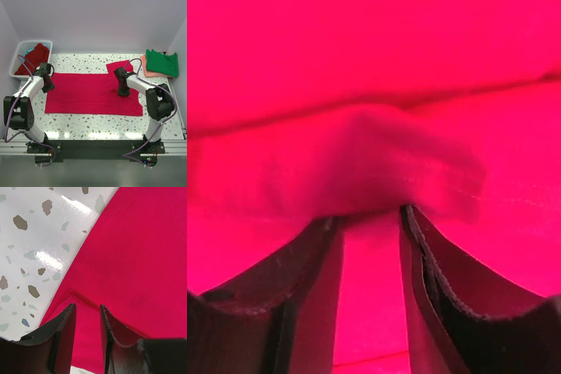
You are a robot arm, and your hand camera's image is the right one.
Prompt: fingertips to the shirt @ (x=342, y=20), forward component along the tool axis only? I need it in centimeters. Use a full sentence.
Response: The approach depth from the fingertips to the shirt @ (x=342, y=20) is about 2.2 centimeters.

